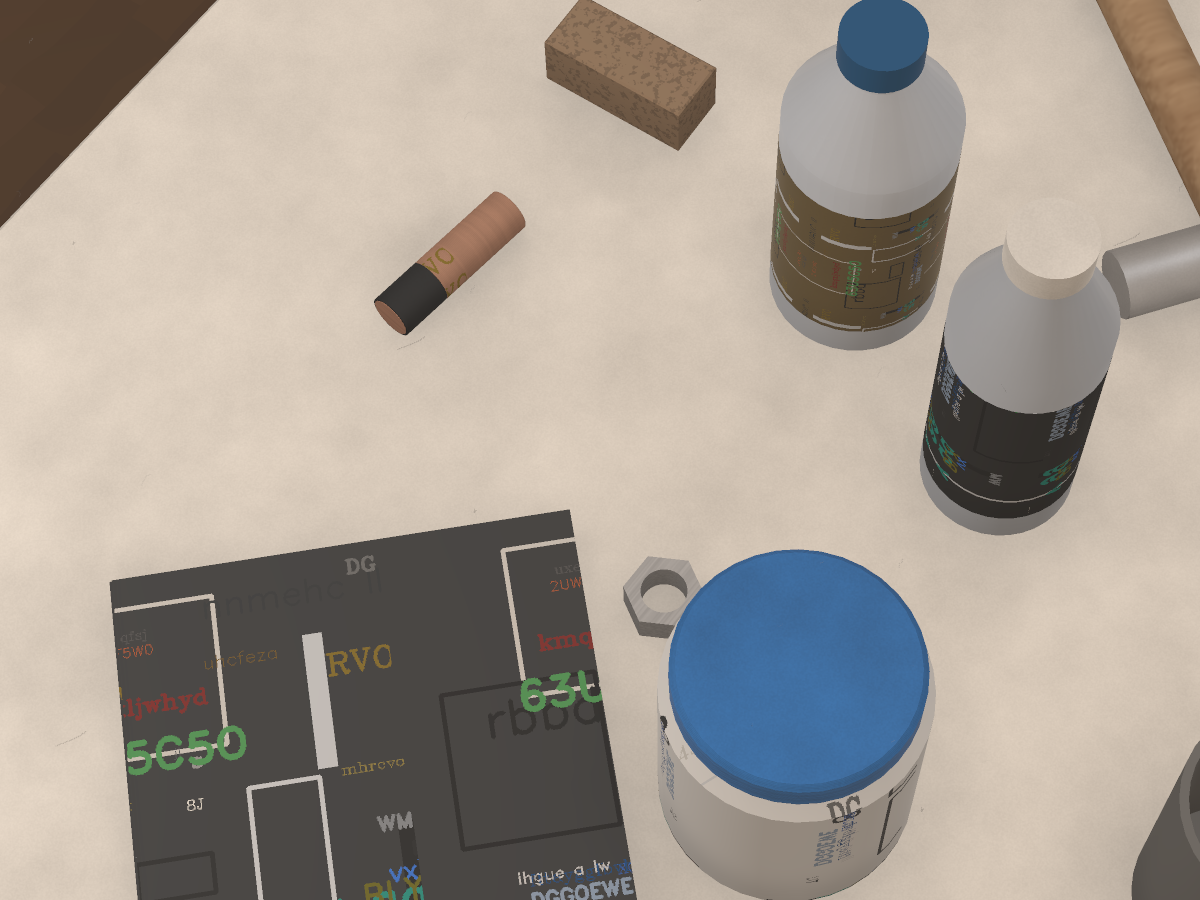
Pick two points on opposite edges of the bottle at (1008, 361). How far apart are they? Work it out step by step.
True size ≈ 5.6 cm
Edge pixels: (941, 341), (1101, 389)
Apparent size = sqrt((1101 - 941)^2 + (389 - 341)^2) = 167 px
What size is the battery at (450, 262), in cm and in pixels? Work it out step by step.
True size ≈ 6.7 cm
Edge pixels: (386, 321), (514, 204)
Apparent size = sqrt((514 - 386)^2 + (321 - 204)^2) = 173 px
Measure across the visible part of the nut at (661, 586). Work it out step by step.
True size ≈ 3.0 cm
Edge pixels: (636, 627), (679, 560)
Apparent size = sqrt((679 - 636)^2 + (627 - 560)^2) = 80 px
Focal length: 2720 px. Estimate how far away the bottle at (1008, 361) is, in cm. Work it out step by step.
Distance from the camera = focal length * true size / apparent size = 2720 * 5.6 / 167 = 91.2 cm
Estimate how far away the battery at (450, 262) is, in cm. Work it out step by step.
Distance from the camera = focal length * true size / apparent size = 2720 * 6.7 / 173 = 105.3 cm
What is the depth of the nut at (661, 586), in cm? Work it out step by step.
Distance from the camera = focal length * true size / apparent size = 2720 * 3.0 / 80 = 102.0 cm
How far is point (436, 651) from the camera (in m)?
0.967
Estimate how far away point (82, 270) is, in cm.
105.5
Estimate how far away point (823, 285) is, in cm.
99.5
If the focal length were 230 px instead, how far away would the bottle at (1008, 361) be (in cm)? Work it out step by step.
Distance from the camera = focal length * true size / apparent size = 230 * 5.6 / 167 = 7.7 cm
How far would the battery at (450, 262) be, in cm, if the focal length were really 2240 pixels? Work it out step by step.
Distance from the camera = focal length * true size / apparent size = 2240 * 6.7 / 173 = 86.8 cm
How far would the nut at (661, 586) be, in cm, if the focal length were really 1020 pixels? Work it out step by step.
Distance from the camera = focal length * true size / apparent size = 1020 * 3.0 / 80 = 38.2 cm
